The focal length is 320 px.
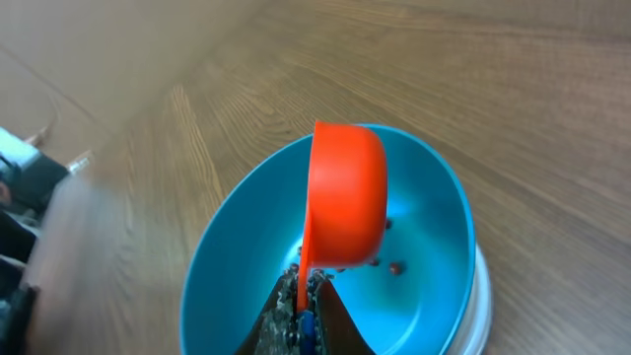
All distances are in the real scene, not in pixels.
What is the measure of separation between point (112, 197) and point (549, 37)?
69.5 cm

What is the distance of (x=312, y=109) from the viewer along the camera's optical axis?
437 mm

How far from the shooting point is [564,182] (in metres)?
0.222

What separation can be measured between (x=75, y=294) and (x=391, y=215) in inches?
19.13

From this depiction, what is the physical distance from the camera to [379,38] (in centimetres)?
46.3

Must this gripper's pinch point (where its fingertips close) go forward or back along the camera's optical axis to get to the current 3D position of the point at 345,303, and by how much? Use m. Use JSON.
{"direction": "forward", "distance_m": 0.107}

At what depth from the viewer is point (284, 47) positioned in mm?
623

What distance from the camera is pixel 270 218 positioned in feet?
0.804

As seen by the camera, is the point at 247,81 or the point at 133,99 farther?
the point at 133,99

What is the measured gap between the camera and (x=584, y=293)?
0.595ft

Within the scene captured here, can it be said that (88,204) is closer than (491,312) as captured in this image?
No

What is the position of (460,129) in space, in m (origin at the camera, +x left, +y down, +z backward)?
(-0.136, -0.043, -0.294)

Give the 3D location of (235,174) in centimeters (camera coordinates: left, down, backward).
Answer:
(10.6, -0.3, -43.6)

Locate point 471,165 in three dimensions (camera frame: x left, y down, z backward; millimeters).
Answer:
(-132, -9, -266)

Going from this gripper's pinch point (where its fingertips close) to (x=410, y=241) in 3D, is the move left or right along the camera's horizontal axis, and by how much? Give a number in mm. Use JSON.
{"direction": "right", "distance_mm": 62}

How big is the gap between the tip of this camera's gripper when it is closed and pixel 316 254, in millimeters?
22

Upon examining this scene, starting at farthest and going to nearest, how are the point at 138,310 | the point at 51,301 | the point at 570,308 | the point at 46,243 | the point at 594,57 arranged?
the point at 46,243 → the point at 51,301 → the point at 138,310 → the point at 594,57 → the point at 570,308

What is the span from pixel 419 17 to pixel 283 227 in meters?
0.369

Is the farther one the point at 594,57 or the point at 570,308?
the point at 594,57

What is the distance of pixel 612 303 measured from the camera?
0.568 ft

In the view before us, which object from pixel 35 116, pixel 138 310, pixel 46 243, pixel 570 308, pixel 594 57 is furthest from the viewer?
pixel 35 116

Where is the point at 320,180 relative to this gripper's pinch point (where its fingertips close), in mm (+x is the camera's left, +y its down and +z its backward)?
(-3, -33, -16)

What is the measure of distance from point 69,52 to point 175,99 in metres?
0.242

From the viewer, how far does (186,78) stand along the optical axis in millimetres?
820

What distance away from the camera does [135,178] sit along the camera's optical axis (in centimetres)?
59.7

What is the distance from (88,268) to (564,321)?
0.578 metres

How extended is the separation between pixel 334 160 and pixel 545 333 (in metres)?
0.169
